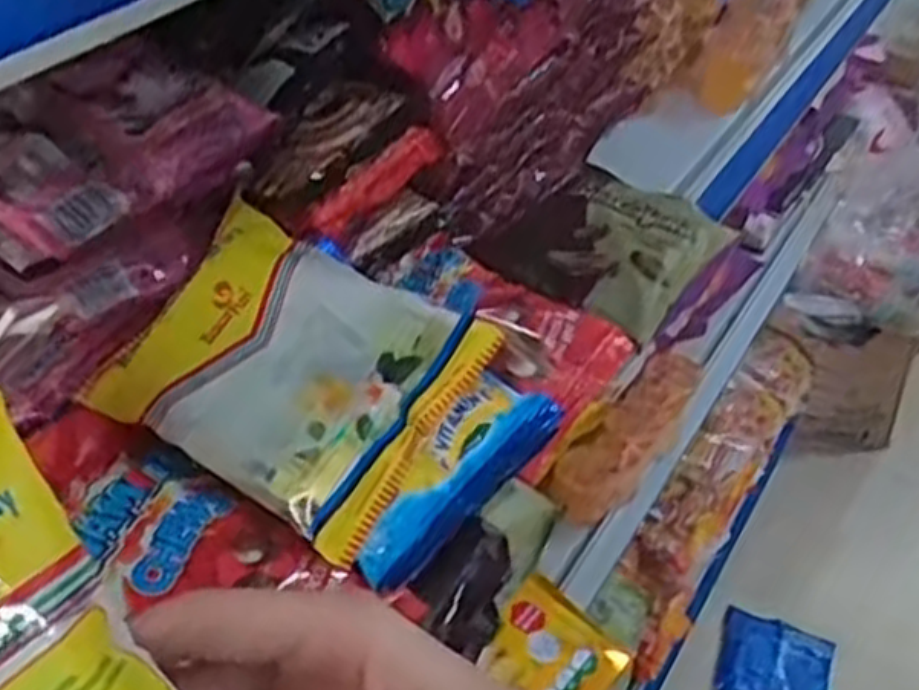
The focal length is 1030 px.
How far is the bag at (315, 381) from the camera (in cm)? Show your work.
Edge pixels: (179, 292), (423, 446)
Actual span ≈ 13.2 cm
Span in pixels = √((423 - 179)² + (446 - 292)²) = 289 px
Depth = focal length × actual span / span in pixels = 1030 × 13.2 / 289 = 47.0 cm
